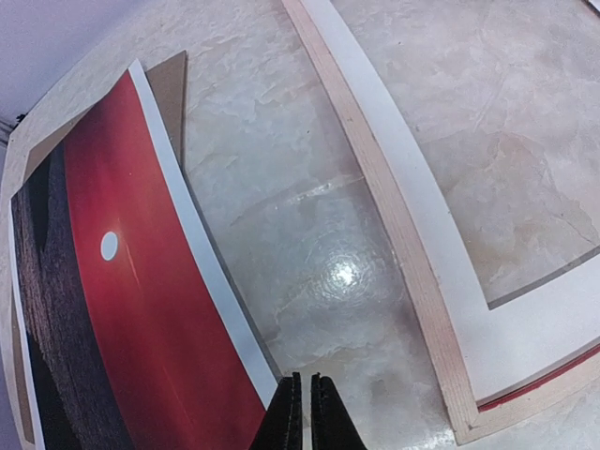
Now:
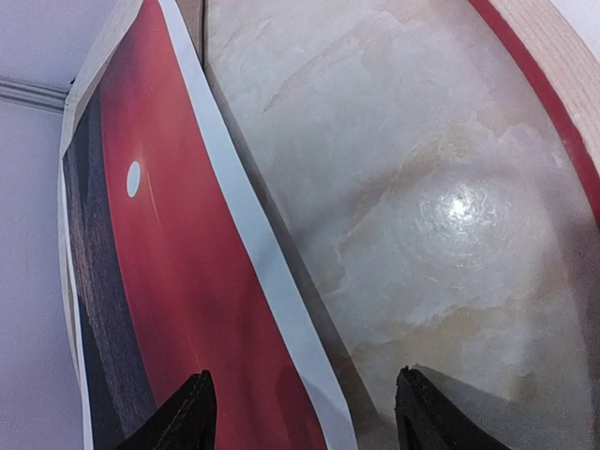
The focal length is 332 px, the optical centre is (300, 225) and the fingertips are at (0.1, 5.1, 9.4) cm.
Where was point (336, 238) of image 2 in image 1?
[275, 310]
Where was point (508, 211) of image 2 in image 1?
[367, 300]
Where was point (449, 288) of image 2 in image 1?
[336, 338]
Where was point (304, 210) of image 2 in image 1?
[255, 292]
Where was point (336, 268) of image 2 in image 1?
[274, 327]
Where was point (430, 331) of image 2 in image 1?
[327, 359]
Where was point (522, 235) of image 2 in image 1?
[374, 312]
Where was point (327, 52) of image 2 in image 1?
[277, 196]
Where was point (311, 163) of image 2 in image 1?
[262, 265]
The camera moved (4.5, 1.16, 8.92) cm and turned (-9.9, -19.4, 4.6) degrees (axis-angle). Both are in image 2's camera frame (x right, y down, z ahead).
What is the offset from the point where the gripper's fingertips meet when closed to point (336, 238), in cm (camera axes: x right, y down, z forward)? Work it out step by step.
Same point in image 1: (275, 310)
Lens distortion: small
Corrected for the turn = (275, 310) rotated by (9.9, 19.4, -4.6) degrees = (394, 249)
Shift in x = 394 − 336 = 58 px
Pixels from centre = 394 − 300 = 94 px
Depth = (focal length × move right − pixels from centre × move ahead) ÷ shift = (332 × 4.5 − 94 × 8.92) ÷ 58 = (1494 − 838.48) ÷ 58 = 655.52 ÷ 58 = 11.3 cm
Right of the camera = (x − centre x) × depth ÷ focal length = (336 − 300) × 11.3 ÷ 332 = 1.2 cm
Down from the camera = (y − centre y) × depth ÷ focal length = (238 − 225) × 11.3 ÷ 332 = 0.4 cm
From the fingertips = (right, down, depth) − fingertips = (1.2, 0.4, 11.3) − (0.1, 5.1, 9.4) = (1.1, -4.7, 1.9) cm
Between the fingers? no
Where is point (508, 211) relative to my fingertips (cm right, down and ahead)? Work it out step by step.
Same point in image 1: (367, 300)
Lens distortion: too large to triangulate
Depth by eye ≈ 8.2 cm
Right of the camera ≈ 5.9 cm
Down from the camera ≈ -0.4 cm
From the fingertips = (right, down, depth) − fingertips = (5.9, -0.4, 8.2) − (0.1, 5.1, 9.4) = (5.8, -5.5, -1.2) cm
Between the fingers? no
